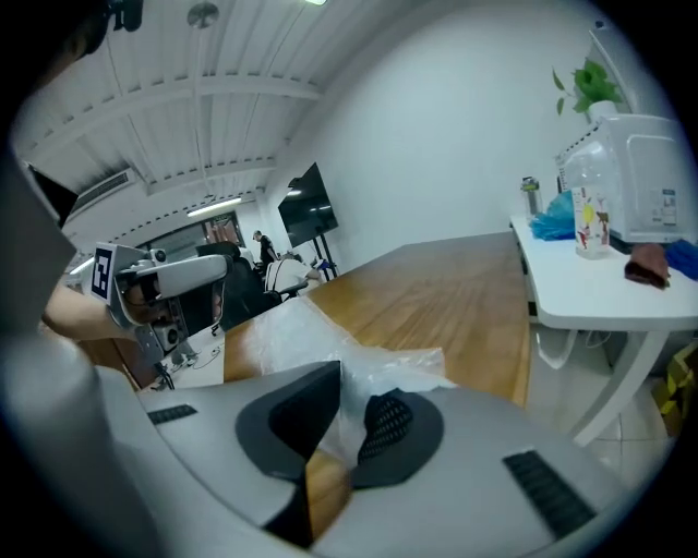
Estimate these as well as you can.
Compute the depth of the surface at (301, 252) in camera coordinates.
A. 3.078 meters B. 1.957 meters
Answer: A
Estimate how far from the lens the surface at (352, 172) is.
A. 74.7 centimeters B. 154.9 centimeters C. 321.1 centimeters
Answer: B
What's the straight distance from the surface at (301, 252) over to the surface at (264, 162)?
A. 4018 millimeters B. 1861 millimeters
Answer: B
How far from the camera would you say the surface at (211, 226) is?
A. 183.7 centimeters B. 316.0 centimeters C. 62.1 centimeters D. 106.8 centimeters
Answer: B
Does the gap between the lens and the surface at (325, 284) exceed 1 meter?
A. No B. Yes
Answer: A
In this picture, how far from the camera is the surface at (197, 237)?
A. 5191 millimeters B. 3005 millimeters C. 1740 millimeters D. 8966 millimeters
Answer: B
